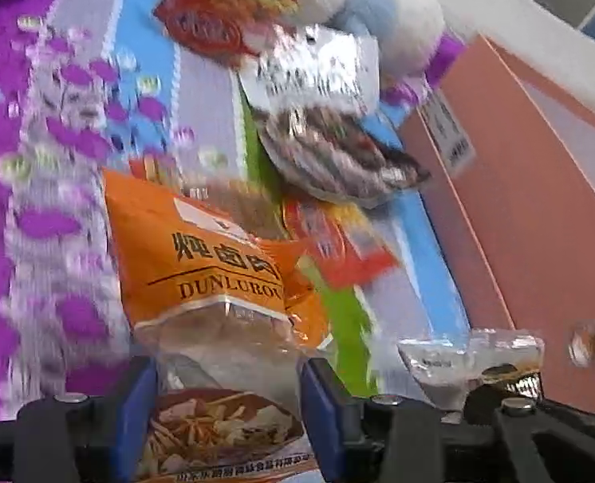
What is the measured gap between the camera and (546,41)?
931 millimetres

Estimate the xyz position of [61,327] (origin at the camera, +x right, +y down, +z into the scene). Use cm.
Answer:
(-8.8, 3.3, 20.9)

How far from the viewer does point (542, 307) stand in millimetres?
329

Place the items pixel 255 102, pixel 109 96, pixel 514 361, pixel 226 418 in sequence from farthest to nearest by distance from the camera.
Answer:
pixel 255 102
pixel 109 96
pixel 514 361
pixel 226 418

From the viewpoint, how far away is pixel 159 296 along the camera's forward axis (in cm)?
14.1

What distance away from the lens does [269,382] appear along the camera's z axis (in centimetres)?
14.1

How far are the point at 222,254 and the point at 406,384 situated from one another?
0.179 m

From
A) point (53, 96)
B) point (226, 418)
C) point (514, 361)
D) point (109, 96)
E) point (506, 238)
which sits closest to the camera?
point (226, 418)

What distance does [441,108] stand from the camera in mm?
465

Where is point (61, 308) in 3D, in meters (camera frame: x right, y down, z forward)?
(-0.090, 0.026, 0.215)

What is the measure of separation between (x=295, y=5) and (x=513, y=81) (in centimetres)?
17.3

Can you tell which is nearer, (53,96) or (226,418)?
(226,418)

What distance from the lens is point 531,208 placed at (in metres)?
0.357

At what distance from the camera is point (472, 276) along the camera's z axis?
38.4cm

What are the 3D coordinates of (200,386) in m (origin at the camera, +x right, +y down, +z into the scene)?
(-0.022, 0.034, 0.134)

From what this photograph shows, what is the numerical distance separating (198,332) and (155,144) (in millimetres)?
222

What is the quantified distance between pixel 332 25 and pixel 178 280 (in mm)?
398

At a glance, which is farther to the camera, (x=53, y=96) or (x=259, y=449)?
(x=53, y=96)

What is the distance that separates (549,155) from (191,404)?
0.993ft

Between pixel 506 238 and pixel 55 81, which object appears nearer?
pixel 55 81

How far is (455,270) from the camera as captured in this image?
399mm

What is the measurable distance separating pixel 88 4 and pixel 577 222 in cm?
35.4

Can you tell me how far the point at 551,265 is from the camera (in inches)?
13.05
